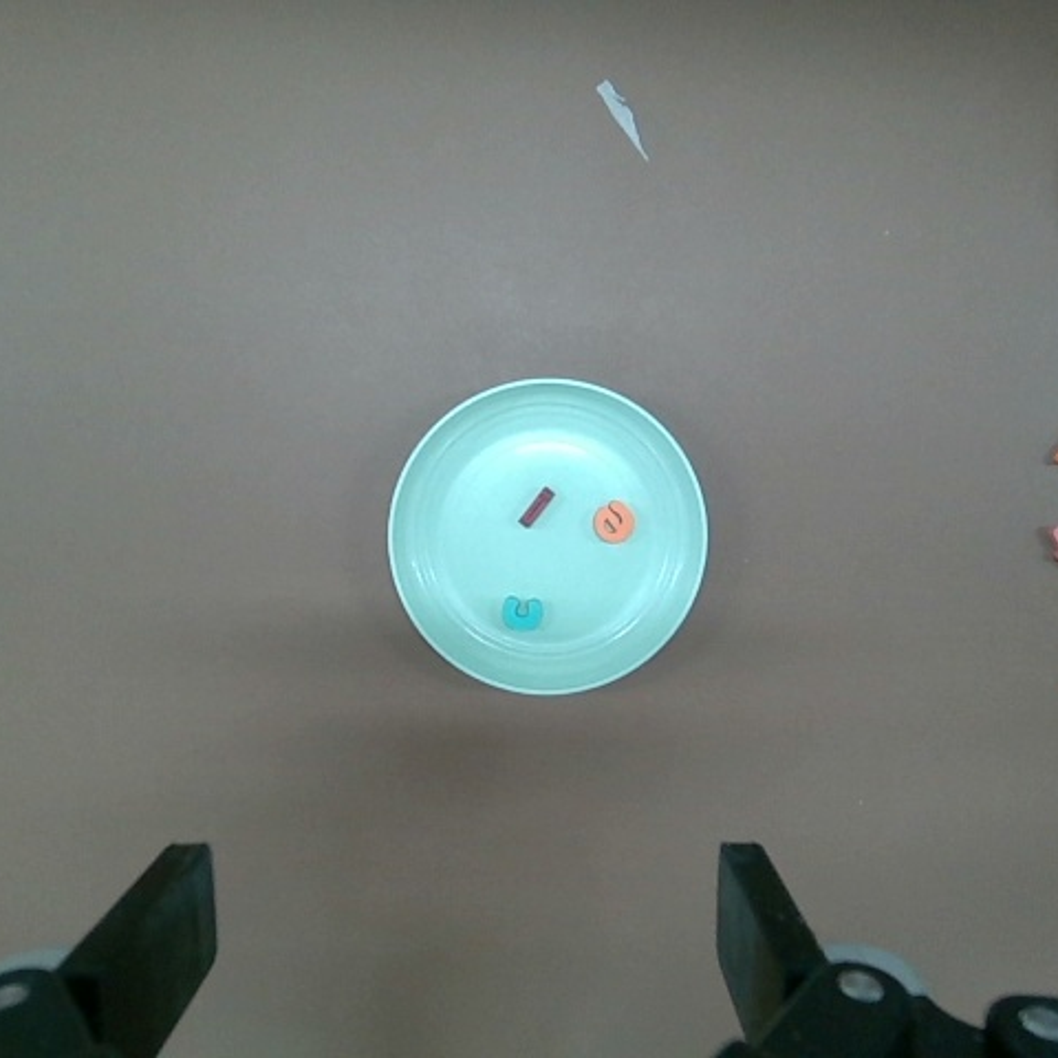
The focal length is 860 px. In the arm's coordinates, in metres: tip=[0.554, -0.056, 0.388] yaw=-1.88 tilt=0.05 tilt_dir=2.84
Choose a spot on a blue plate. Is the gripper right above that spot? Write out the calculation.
Blue plate: pixel (543, 607)
Where the gripper would land: (506, 552)
Error right in the picture ≈ 0.023 m
Error up in the picture ≈ -0.037 m
Picture right, in the arm's axes = (cos(yaw), sin(yaw)) = (cos(-1.88), sin(-1.88)) = (-0.304, -0.953)
Picture up, in the arm's axes = (-sin(yaw), cos(yaw)) = (0.953, -0.304)
Move = error right × picture right + error up × picture up = 0.023 × (-0.304, -0.953) + (-0.037) × (0.953, -0.304) = (-0.042, -0.011) m
Goal = tip + move = (0.554, -0.056) + (-0.042, -0.011) = (0.512, -0.067) m
Length of the move = √((-0.042)² + (-0.011)²) = 0.043 m
Lined up (within 0.02 m)? 0.043 ≥ 0.02, so no
